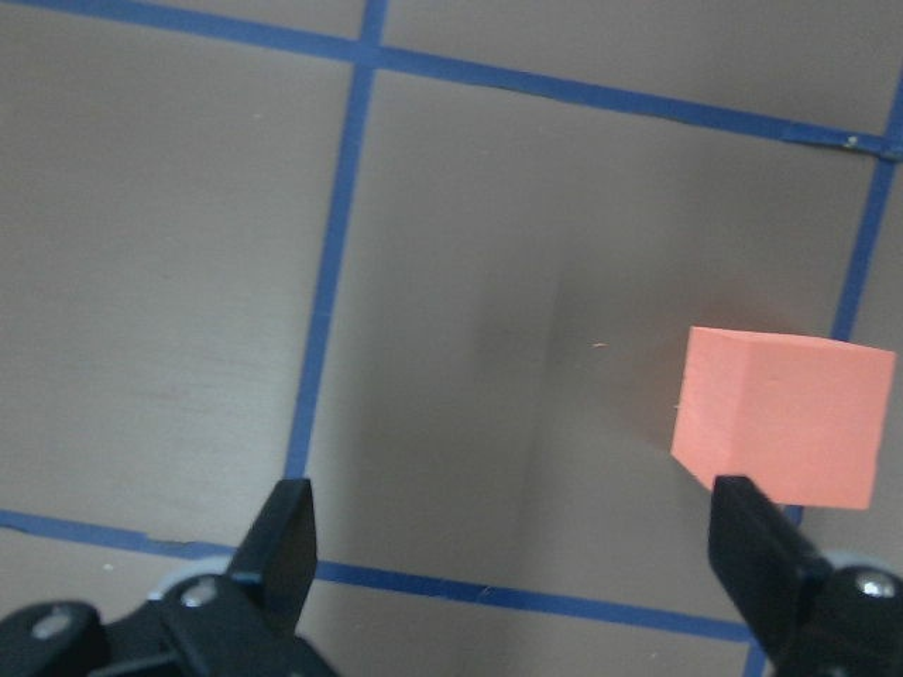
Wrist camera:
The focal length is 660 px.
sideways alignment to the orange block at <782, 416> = right: 4.3 inches
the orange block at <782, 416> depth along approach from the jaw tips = 3.8 inches
